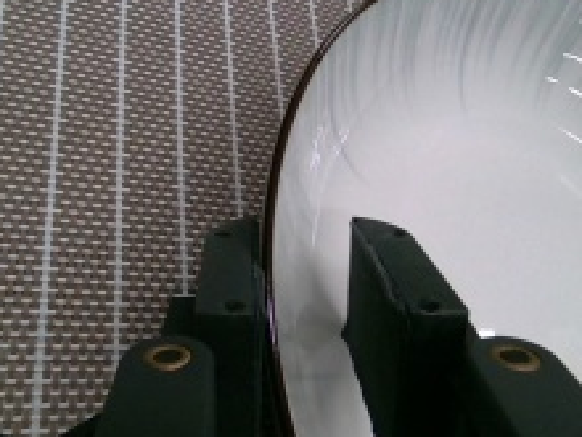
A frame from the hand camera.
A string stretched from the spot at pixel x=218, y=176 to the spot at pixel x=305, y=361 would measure 48 mm.
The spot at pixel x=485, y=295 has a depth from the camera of 133 mm.
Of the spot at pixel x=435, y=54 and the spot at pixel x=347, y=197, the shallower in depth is the spot at pixel x=347, y=197.
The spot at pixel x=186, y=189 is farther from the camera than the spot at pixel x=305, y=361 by 26 mm.
